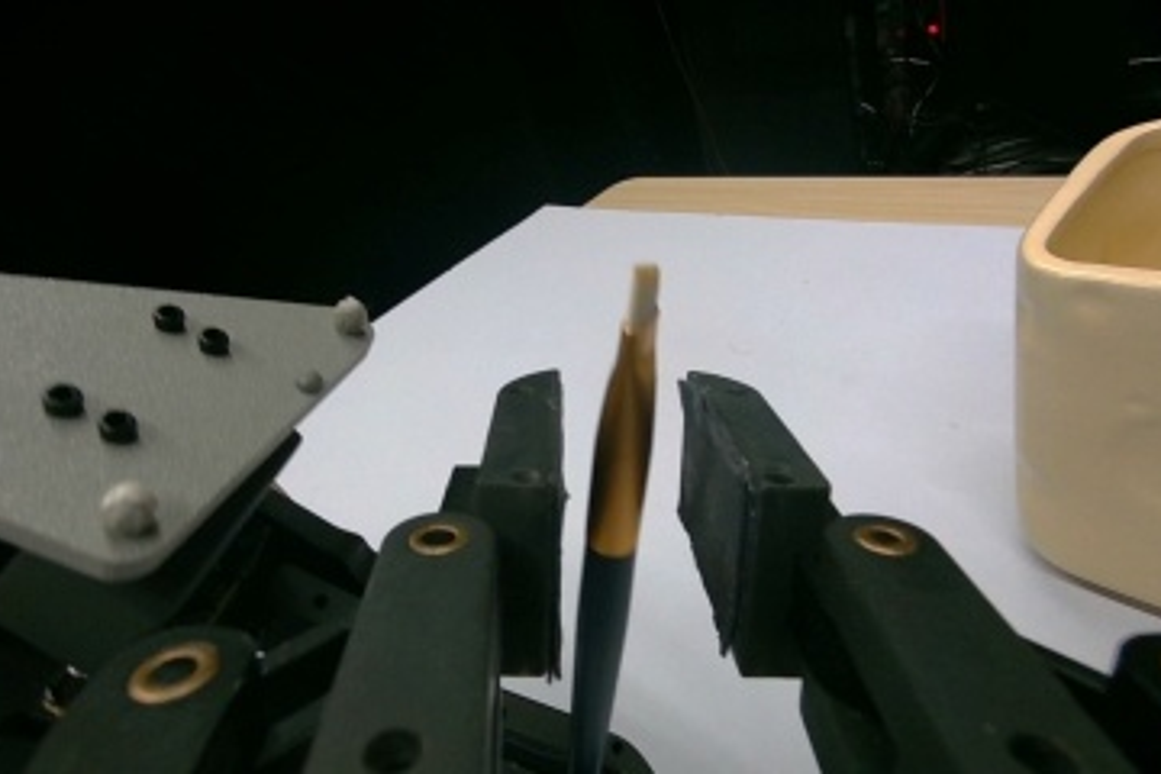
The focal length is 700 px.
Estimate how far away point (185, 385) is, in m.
0.101
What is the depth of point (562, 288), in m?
0.502
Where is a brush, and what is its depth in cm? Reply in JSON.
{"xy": [624, 462], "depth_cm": 8.6}
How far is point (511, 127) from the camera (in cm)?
148.6
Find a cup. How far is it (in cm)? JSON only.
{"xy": [1133, 420], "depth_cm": 16.1}
